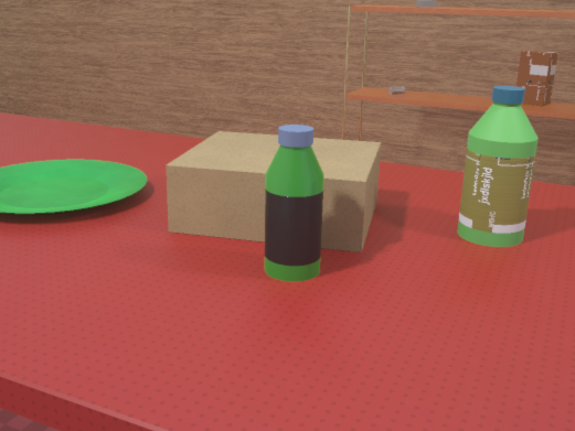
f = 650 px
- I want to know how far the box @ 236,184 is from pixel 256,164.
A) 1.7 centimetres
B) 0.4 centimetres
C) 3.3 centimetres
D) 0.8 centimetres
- C
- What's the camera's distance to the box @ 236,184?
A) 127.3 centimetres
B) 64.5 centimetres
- B
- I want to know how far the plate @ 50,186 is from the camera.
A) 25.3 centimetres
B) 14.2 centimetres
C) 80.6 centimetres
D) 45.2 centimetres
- C
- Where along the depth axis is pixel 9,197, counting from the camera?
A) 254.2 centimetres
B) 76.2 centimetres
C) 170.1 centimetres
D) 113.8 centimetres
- B
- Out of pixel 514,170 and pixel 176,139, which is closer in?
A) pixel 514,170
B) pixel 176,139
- A
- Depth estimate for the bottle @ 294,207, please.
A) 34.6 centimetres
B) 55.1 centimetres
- B
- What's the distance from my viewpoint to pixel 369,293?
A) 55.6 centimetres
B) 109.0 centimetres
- A
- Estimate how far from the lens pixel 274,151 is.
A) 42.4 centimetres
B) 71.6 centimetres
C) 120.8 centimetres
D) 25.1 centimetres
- B
